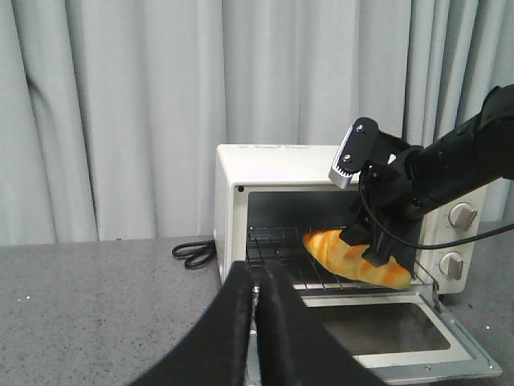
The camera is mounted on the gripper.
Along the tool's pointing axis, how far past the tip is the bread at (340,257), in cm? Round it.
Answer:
35cm
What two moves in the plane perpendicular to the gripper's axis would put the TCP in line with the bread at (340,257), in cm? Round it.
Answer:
11cm right, 21cm down
